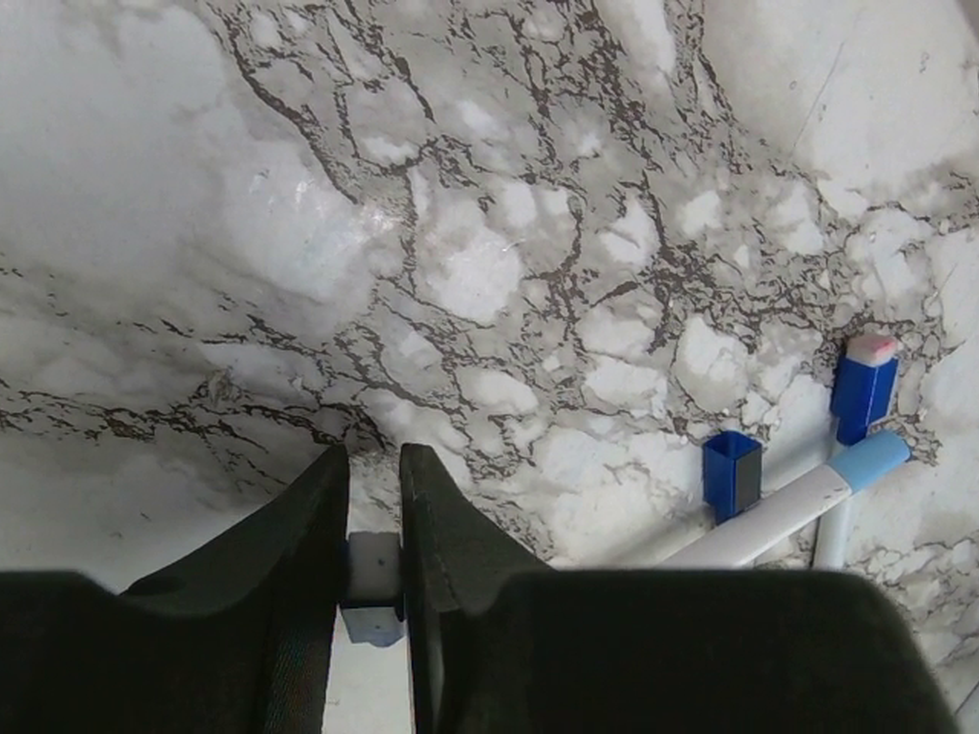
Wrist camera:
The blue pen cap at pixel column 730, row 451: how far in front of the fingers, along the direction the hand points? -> 3.0 cm.
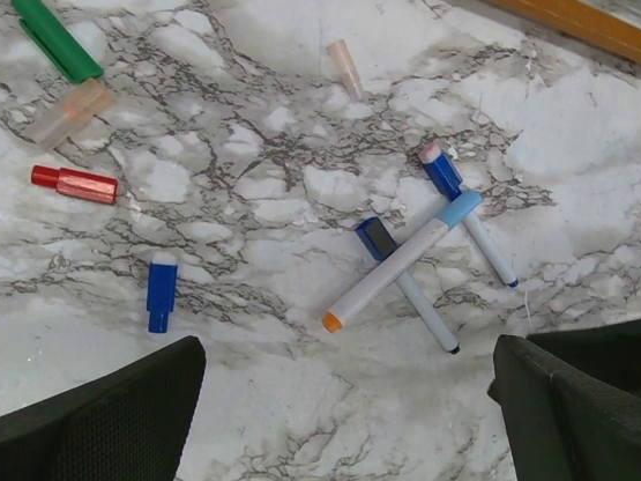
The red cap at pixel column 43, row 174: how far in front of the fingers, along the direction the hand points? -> 9.8 cm.
